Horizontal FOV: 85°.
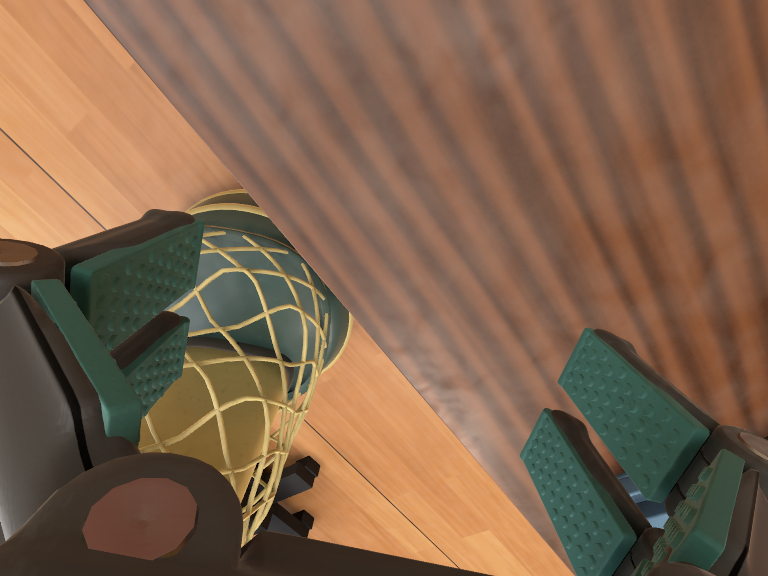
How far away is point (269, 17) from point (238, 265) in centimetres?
61.3

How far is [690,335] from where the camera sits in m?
0.335

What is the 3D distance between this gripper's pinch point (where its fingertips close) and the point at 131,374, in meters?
0.065

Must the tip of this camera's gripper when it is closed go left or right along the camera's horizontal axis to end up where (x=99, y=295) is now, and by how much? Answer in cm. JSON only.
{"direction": "left", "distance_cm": 4.9}

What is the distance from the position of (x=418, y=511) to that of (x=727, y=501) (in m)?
1.899

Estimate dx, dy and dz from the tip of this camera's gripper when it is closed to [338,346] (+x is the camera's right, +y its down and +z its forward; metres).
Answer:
(-0.120, 0.137, 0.992)

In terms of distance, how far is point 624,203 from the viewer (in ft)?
0.946

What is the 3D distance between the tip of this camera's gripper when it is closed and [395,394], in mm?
1344

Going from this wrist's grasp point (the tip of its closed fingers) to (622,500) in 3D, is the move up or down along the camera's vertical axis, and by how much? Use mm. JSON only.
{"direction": "down", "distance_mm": 33}

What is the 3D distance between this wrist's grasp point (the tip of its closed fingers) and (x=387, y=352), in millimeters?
244

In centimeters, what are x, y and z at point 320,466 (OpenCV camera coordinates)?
(-24.9, 70.0, 164.6)

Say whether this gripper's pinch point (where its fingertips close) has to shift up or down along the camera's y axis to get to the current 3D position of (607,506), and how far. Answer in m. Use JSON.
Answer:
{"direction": "down", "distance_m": 0.033}

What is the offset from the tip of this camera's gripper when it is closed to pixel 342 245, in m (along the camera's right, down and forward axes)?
(-0.031, -0.051, 0.193)

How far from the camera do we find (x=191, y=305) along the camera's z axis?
104.1 cm

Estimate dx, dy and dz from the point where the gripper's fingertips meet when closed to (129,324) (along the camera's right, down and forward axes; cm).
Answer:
(-5.1, -1.1, -4.1)

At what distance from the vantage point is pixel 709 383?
35.7cm

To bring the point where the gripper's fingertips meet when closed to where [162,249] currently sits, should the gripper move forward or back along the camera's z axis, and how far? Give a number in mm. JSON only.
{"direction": "back", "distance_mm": 34}

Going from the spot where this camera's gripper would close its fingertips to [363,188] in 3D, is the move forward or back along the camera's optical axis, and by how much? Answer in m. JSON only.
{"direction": "forward", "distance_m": 0.170}

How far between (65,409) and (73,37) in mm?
1286

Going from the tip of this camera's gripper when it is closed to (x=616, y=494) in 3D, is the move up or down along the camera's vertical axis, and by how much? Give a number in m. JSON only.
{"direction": "down", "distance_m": 0.032}
